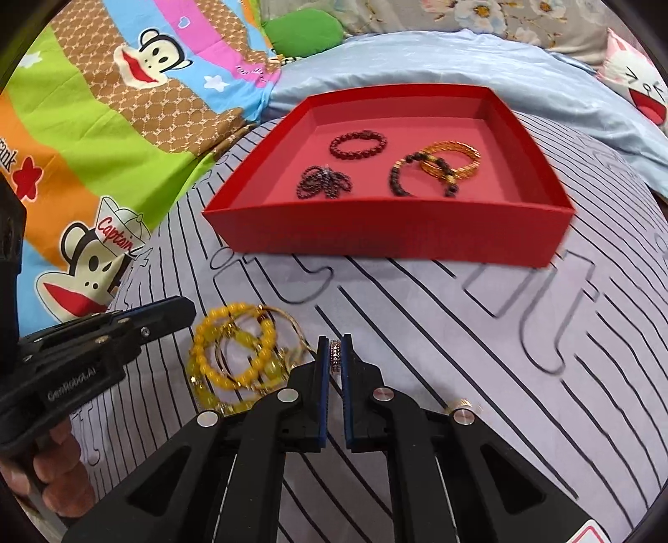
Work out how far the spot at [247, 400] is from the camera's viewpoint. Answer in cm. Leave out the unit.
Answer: 13.5
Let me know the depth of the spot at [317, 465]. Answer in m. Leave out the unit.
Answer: 0.108
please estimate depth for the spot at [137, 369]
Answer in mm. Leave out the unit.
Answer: 172
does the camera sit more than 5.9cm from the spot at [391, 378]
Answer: Yes.
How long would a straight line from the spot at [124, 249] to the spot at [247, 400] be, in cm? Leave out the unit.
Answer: 35.7
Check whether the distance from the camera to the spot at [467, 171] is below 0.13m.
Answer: No.
